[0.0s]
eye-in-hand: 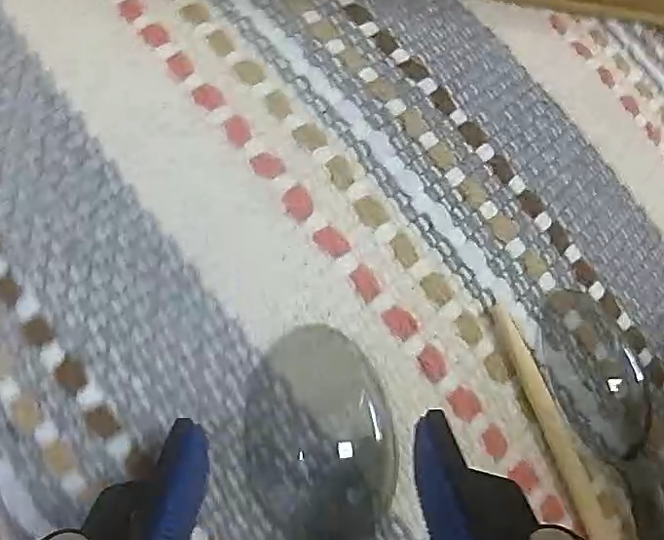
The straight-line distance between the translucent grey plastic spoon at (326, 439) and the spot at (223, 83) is 9.6 centimetres.
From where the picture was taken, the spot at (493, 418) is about 14.5 centimetres away.
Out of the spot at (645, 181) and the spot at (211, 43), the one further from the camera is the spot at (645, 181).
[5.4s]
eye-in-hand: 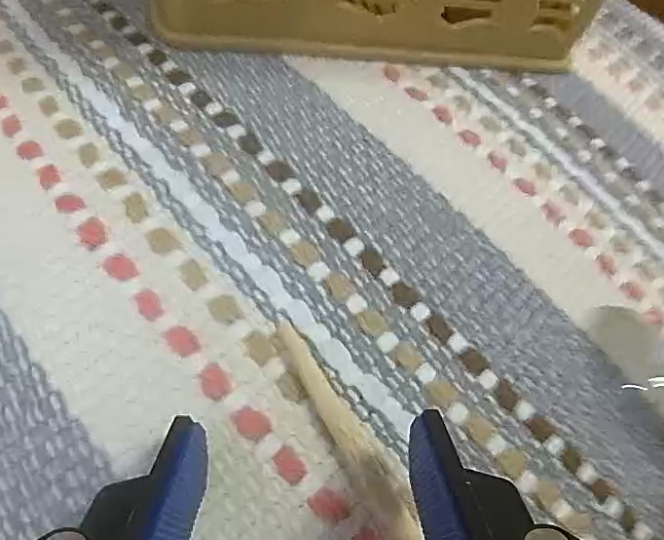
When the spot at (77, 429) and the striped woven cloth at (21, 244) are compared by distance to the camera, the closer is the spot at (77, 429).
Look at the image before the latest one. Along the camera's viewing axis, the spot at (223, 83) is 15.6 centimetres out.
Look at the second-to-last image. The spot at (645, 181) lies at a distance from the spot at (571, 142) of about 3.1 centimetres.
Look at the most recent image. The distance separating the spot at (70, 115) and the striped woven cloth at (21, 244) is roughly 4.9 centimetres.
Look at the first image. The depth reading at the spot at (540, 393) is 14.9 centimetres.
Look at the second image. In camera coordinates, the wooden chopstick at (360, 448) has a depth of 13.6 centimetres.
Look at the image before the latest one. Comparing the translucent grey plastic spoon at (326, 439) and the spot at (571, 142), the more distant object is the spot at (571, 142).
